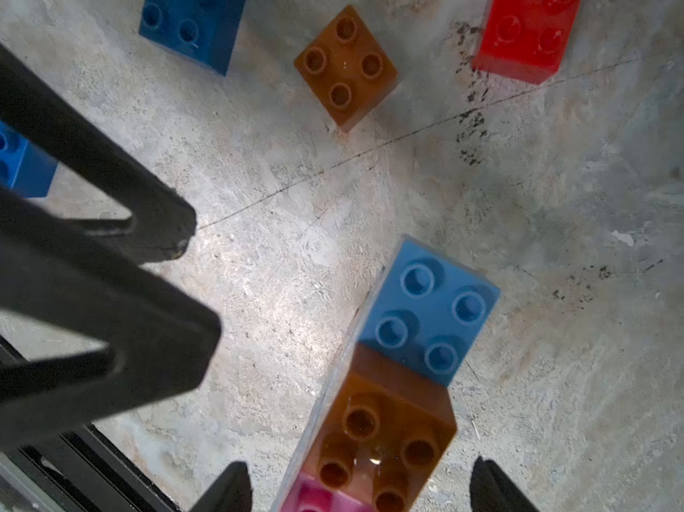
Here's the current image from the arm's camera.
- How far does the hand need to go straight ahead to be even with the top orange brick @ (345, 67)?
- 10.6cm ahead.
